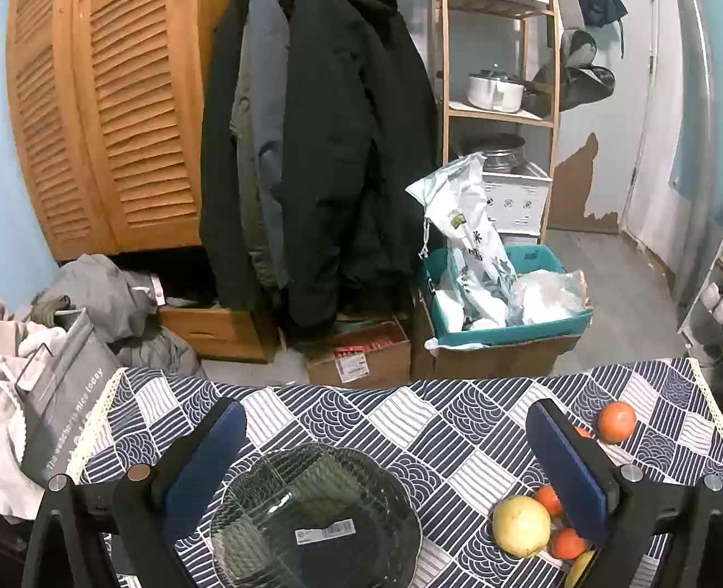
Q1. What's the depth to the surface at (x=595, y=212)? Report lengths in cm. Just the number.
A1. 155.1

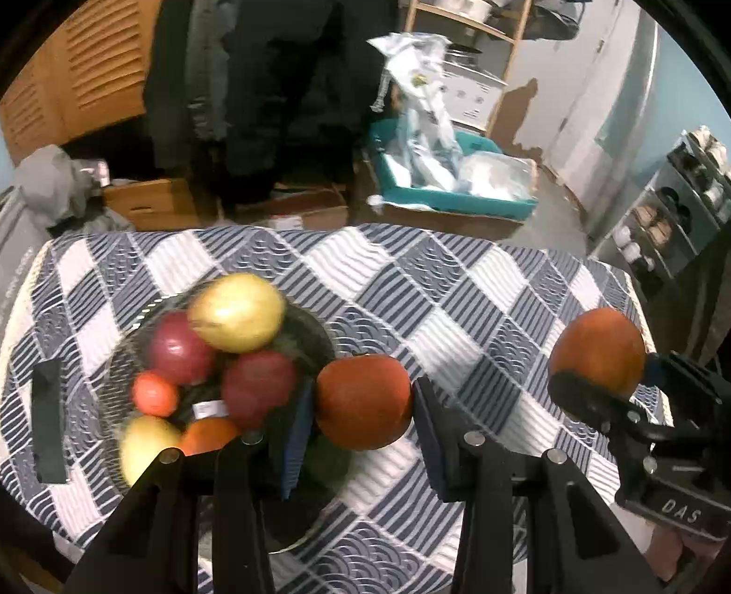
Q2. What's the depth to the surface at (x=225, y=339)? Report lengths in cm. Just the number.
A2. 18.5

